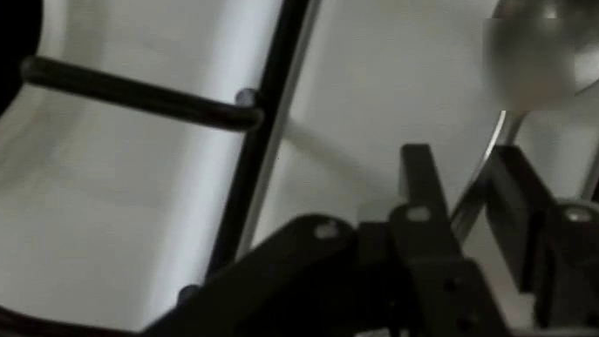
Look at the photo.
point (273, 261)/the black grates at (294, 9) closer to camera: point (273, 261)
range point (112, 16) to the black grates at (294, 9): 53 millimetres
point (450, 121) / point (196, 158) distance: 75 millimetres
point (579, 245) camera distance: 114 millimetres
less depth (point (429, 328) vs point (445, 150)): point (429, 328)
